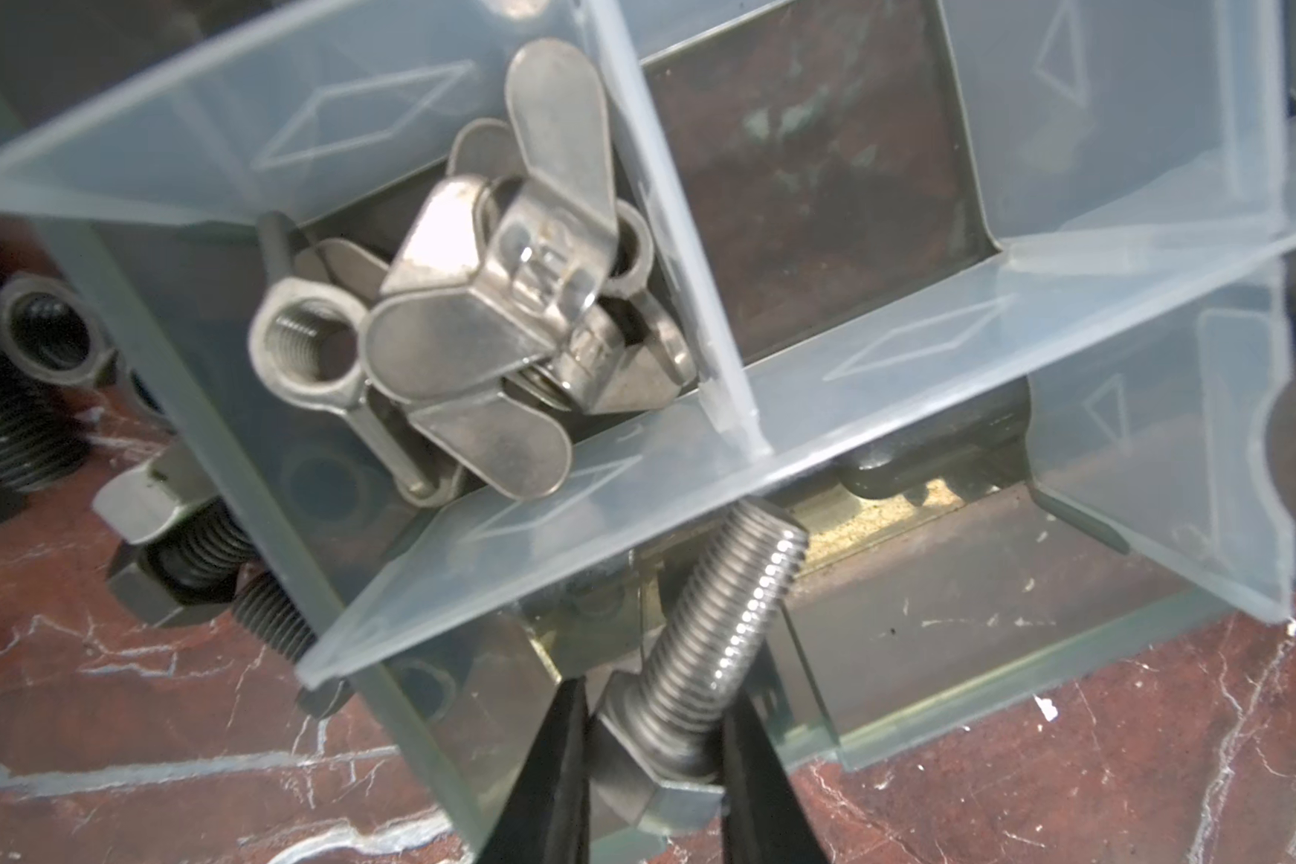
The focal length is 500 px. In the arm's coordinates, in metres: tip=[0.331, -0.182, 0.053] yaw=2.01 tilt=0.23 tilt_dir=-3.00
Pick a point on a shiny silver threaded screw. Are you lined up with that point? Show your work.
Shiny silver threaded screw: pixel (718, 618)
Where the gripper would land: (664, 719)
Error right in the picture ≈ 0.008 m
Error up in the picture ≈ 0.025 m
Picture right, in the arm's axes = (cos(yaw), sin(yaw)) = (cos(2.01), sin(2.01)) = (-0.425, 0.905)
Picture up, in the arm's axes = (-sin(yaw), cos(yaw)) = (-0.905, -0.425)
Move = error right · picture right + error up · picture up = 0.008 · (-0.425, 0.905) + 0.025 · (-0.905, -0.425) = (-0.026, -0.003) m
Goal = tip + move = (0.331, -0.182) + (-0.026, -0.003) = (0.305, -0.185) m
Length of the move = √((-0.026)² + (-0.003)²) = 0.026 m
Lined up (within 0.02 m)? 0.026 ≥ 0.02, so no
